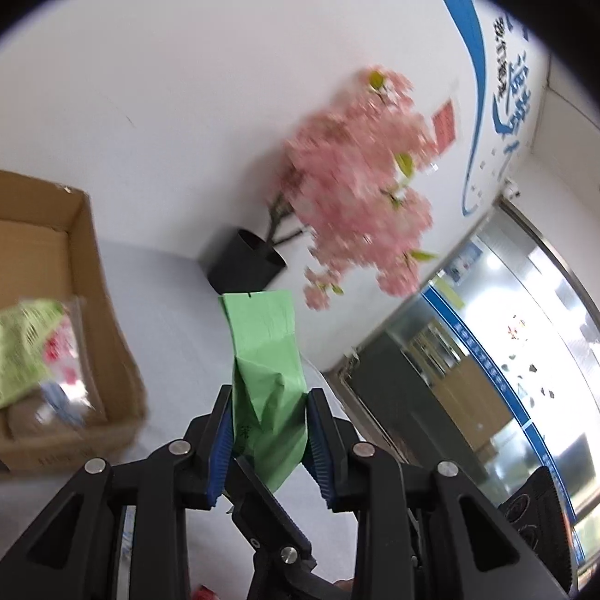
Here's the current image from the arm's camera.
1. Once the picture is rotated 180 degrees, which would have the larger top-origin y pixel value, the green paper packet located at x=270, y=388 or the pink blossom tree?
[1] the green paper packet
[2] the pink blossom tree
[2] the pink blossom tree
2. Looking from the bottom of the picture upward, is the pink blossom tree seen earlier than the green paper packet located at x=270, y=388?
[1] yes
[2] no
[2] no
